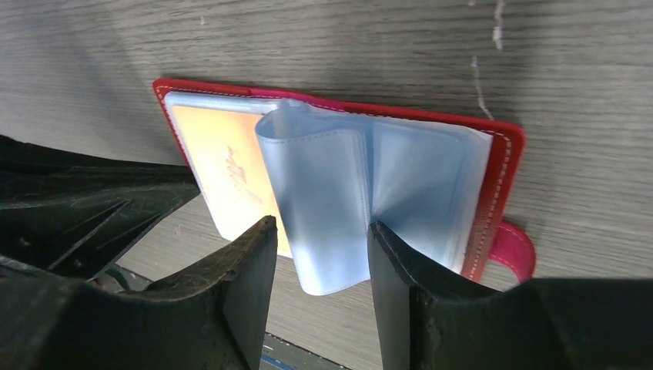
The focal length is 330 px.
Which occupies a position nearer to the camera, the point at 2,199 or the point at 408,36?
the point at 408,36

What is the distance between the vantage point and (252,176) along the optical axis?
15.9cm

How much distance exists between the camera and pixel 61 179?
15.2cm

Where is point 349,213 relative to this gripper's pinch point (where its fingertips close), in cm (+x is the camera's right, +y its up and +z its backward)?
(1.2, 0.6, 1.0)

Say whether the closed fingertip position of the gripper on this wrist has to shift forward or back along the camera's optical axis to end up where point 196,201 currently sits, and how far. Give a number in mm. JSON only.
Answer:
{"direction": "forward", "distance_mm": 72}

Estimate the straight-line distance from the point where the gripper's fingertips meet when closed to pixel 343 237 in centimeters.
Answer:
1.1

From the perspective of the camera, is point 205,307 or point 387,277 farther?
point 387,277

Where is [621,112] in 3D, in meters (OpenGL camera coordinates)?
(0.079, 0.020, -0.088)

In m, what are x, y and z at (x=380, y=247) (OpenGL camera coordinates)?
(0.017, -0.020, -0.109)

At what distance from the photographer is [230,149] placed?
0.504 ft

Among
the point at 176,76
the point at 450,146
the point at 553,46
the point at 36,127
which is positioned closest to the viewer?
the point at 553,46

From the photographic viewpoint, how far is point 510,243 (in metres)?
0.123

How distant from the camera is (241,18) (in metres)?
0.123

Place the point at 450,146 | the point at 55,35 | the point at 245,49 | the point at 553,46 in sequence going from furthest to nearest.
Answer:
the point at 55,35
the point at 245,49
the point at 450,146
the point at 553,46

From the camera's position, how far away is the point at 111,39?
0.530 feet

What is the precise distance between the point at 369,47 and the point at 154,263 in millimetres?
327

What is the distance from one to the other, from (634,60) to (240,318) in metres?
0.117

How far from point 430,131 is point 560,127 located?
0.037 meters

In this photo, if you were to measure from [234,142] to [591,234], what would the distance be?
0.142 meters

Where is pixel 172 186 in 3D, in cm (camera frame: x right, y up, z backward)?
(-8.5, 0.0, -18.2)

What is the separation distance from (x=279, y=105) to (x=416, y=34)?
0.187 ft

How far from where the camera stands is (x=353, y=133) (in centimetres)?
12.2

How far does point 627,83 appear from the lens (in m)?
0.084

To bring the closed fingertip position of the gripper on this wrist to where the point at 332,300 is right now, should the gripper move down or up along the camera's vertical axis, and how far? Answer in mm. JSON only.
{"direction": "down", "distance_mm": 58}

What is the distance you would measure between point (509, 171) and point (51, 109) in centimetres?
29.1

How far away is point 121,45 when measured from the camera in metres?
0.161

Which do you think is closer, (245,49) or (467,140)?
(467,140)
